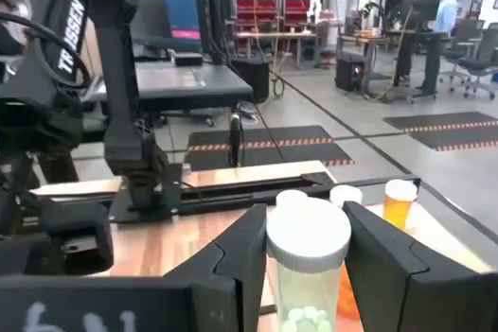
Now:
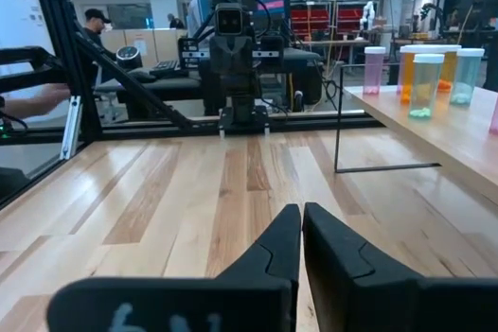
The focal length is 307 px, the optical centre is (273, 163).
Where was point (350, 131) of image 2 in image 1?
hidden
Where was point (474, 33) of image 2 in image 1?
[415, 34]
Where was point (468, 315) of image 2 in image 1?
on the gripper
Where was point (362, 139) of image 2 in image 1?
hidden
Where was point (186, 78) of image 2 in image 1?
[86, 114]
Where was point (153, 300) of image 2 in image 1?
on the gripper
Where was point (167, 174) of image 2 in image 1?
out of view
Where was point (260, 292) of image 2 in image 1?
on the gripper
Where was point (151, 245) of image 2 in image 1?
out of view
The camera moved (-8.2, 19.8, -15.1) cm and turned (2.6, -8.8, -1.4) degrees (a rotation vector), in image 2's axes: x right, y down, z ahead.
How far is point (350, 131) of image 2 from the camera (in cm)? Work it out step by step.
Same point in image 1: hidden, so can't triangulate
Depth by eye ~ 74.5 cm
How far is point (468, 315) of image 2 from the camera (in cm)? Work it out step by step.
Same point in image 1: it moves with the camera, so can't triangulate
Depth by eye ~ 3.4 cm
